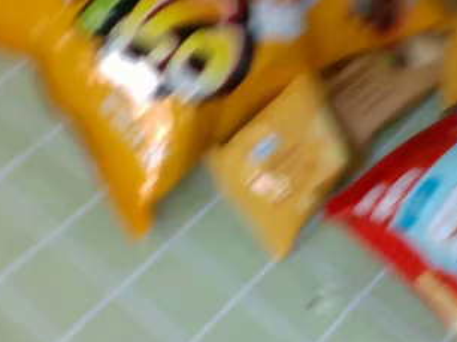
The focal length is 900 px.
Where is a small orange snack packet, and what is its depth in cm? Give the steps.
Position in the image: (285, 159)
Edge pixels: (252, 120), (322, 200)
Span in the image = √((322 - 252)² + (200 - 120)²) = 106 px
Real span ≈ 5.7 cm
Distance from the camera = focal length × real span / span in the image = 900 × 5.7 / 106 = 48.4 cm
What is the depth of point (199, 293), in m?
0.471
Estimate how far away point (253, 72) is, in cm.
47.9
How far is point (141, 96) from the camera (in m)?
0.456
